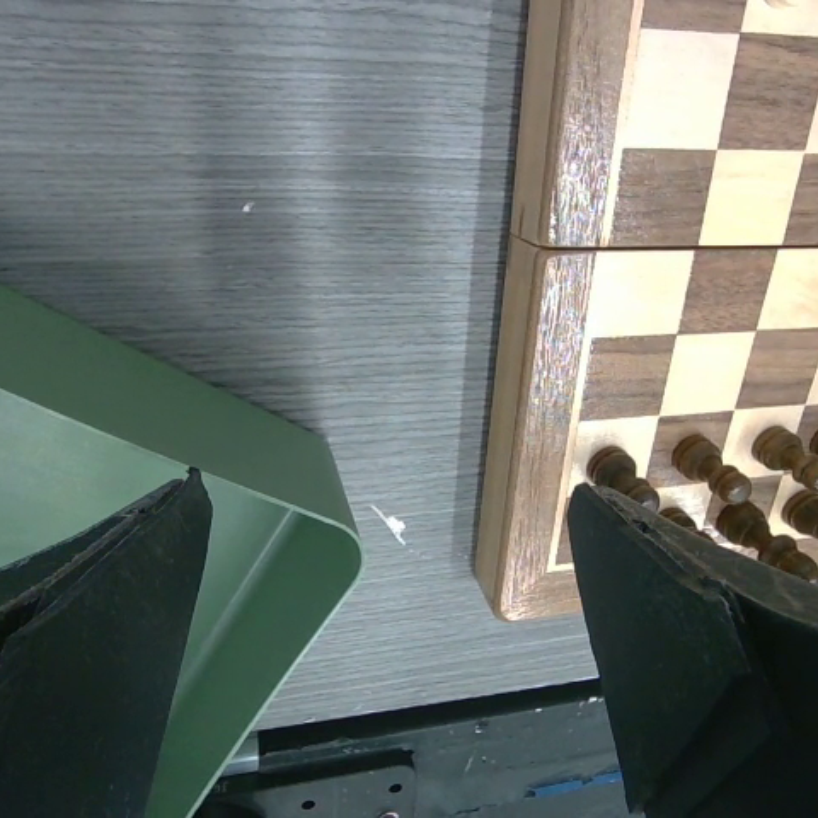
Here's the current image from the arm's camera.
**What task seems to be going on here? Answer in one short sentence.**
The gripper seems to be moving chess pieces between the board and the green container, though it isn't clear which way.

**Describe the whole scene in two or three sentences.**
A grey wood-grain table holds a wooden chessboard on the right, with dark brown pieces standing near its lower edge, and a green open container at the lower left. Two dark gripper fingers reach in from the bottom corners. Below the table's edge, some dark equipment is visible.

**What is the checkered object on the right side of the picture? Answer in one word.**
Chessboard

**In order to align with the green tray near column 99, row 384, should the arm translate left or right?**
Going by the photo, left.

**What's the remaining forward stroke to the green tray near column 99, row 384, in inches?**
Something like 1.3 in.

